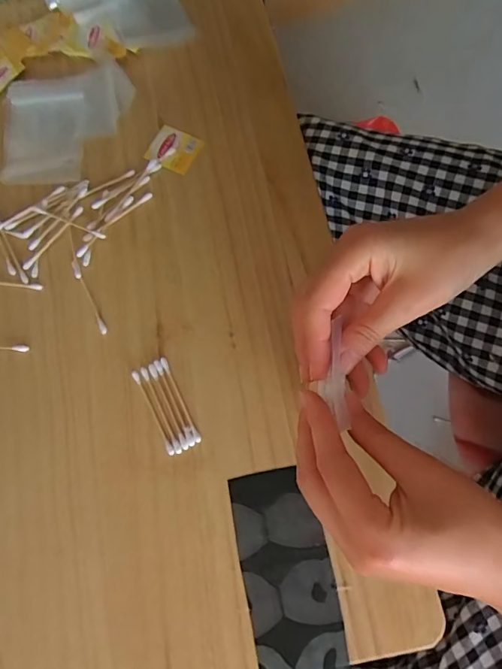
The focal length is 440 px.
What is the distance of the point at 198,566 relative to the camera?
0.31 metres

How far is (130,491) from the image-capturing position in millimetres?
327

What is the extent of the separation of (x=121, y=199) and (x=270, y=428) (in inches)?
9.35

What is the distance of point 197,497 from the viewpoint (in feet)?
1.05

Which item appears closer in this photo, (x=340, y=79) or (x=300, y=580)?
(x=300, y=580)

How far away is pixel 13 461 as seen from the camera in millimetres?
340

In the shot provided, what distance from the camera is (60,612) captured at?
308 mm

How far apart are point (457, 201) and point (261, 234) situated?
16.6 centimetres

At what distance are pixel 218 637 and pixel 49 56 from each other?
0.54 m

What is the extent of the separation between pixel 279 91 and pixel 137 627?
0.48 metres

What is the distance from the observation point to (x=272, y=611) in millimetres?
300

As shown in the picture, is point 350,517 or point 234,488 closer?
point 350,517

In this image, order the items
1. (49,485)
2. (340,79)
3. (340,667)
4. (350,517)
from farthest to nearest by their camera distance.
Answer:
(340,79)
(49,485)
(340,667)
(350,517)

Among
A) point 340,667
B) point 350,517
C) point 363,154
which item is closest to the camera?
point 350,517

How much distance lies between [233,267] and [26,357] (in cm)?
18.5

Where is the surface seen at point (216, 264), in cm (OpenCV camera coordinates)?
(-2.9, -5.9, 37.6)

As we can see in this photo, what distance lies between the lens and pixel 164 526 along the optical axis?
31.9cm

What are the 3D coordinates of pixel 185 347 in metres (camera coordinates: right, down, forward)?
(-0.052, 0.011, 0.352)

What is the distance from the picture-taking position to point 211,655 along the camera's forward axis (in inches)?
11.56

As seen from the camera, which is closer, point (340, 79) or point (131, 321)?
point (131, 321)

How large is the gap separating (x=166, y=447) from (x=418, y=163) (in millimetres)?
314

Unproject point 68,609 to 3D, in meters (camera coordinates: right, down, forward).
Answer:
(-0.128, 0.193, 0.309)

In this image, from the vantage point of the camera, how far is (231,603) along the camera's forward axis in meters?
0.30
